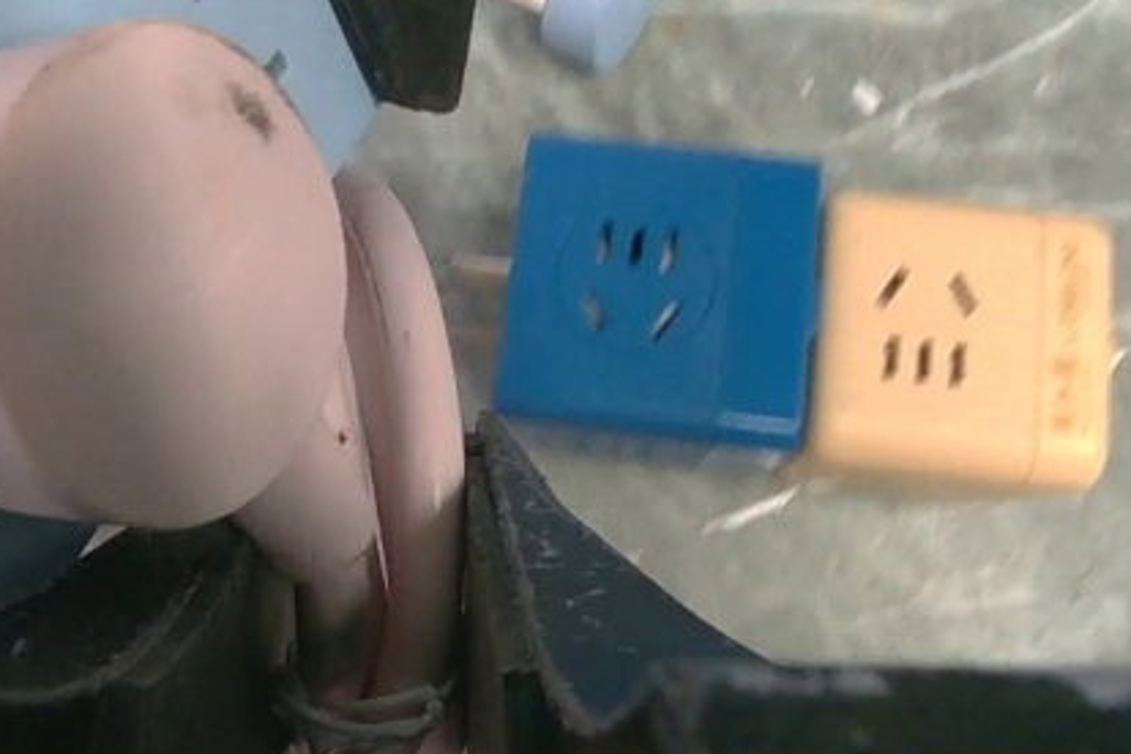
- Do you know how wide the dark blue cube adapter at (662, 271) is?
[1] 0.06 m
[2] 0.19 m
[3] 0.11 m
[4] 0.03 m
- 1
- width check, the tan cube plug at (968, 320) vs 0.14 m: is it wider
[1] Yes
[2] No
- 2
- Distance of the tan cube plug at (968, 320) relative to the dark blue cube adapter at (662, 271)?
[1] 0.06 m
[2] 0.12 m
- 1
